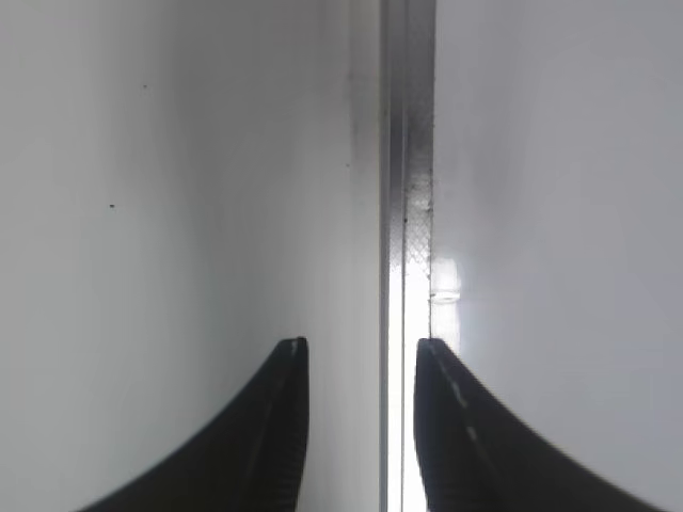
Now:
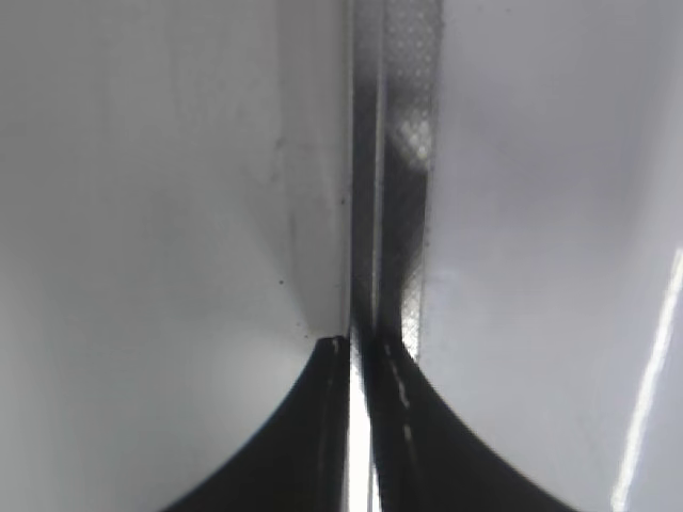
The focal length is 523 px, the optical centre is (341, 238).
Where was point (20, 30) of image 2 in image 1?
[237, 20]
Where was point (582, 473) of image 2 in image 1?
[540, 295]
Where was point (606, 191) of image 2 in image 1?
[529, 99]
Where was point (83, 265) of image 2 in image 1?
[249, 143]
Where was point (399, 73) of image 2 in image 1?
[414, 37]
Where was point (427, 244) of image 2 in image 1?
[432, 131]
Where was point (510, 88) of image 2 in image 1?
[471, 43]
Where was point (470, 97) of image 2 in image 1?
[451, 48]
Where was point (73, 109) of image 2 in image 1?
[255, 58]
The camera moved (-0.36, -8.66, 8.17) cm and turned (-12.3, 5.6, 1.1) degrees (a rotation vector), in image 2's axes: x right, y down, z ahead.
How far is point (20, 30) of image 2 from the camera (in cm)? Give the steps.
Same point in image 1: (237, 20)
Lens distortion: small
Without the rotation = (237, 20) rotated by (12.3, -5.6, -1.1) degrees = (159, -133)
Disparity in y = -133 - 30 = -163 px
Pixels from centre = -133 - 238 = -371 px
Depth = (focal length · move down - pixels from centre · move ahead) / disparity = (523 · (-8.66) - (-371) · 8.17) / (-163) = (-4529.18 - (-3031.07)) / (-163) = -1498.11 / (-163) = 9.2 cm
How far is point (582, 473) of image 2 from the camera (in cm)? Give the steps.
Same point in image 1: (540, 295)
Lens distortion: small
Without the rotation = (540, 295) rotated by (12.3, -5.6, -1.1) degrees = (483, 179)
Disparity in y = 179 - 473 = -294 px
Pixels from centre = 179 - 238 = -59 px
Depth = (focal length · move down - pixels from centre · move ahead) / disparity = (523 · (-8.66) - (-59) · 8.17) / (-294) = (-4529.18 - (-482.03)) / (-294) = -4047.15 / (-294) = 13.8 cm
